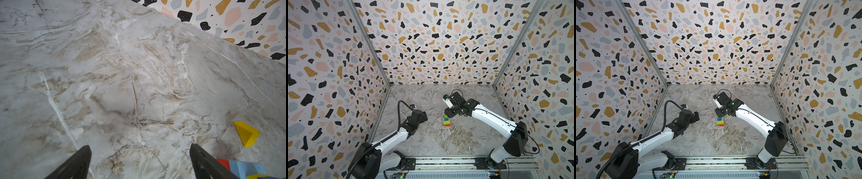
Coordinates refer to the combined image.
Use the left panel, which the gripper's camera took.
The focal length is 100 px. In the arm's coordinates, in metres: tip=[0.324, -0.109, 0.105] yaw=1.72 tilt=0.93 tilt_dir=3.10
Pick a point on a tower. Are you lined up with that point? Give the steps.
Tower: pixel (247, 168)
Spot straight below the gripper: (126, 149)
Offset right in the picture ≈ 0.209 m
Offset up in the picture ≈ -0.029 m
Picture right, in the arm's axes = (cos(yaw), sin(yaw)) = (cos(1.72), sin(1.72)) = (-0.149, 0.989)
Picture up, in the arm's axes = (-sin(yaw), cos(yaw)) = (-0.989, -0.149)
Move = offset right × picture right + offset up × picture up = 0.209 × (-0.149, 0.989) + (-0.029) × (-0.989, -0.149) = (-0.002, 0.211) m
New position = tip + move = (0.324, -0.109) + (-0.002, 0.211) = (0.322, 0.102) m
Distance to move = √((-0.002)² + 0.211²) = 0.211 m
Lined up (within 0.02 m)? 0.211 ≥ 0.02, so no
